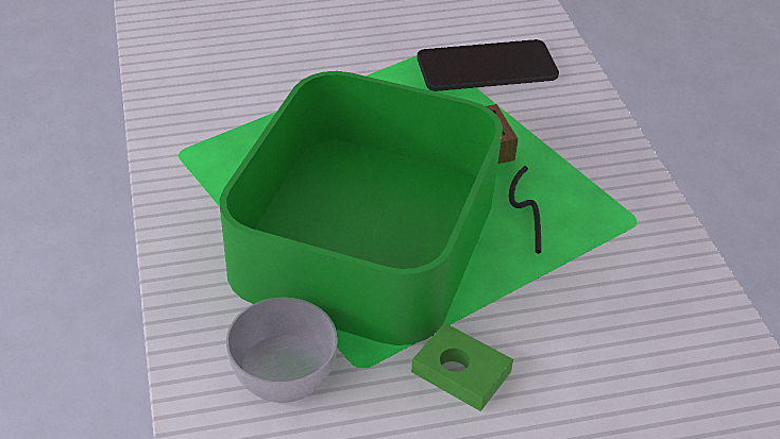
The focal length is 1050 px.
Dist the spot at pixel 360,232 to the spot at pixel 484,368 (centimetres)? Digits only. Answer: 21
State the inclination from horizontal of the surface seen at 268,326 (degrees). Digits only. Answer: 69
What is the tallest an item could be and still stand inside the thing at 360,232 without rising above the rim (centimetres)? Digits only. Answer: 9
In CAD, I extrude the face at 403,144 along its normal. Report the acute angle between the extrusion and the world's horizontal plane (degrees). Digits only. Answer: 0
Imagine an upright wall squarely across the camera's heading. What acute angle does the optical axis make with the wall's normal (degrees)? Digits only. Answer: 44
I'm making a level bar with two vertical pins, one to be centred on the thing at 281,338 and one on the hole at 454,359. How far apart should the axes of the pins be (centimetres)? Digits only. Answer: 15
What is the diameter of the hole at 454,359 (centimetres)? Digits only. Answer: 3
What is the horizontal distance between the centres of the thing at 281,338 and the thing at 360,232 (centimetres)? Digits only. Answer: 18
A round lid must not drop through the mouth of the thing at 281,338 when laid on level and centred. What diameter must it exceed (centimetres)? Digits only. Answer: 9
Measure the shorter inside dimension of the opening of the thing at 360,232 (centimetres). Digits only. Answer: 20
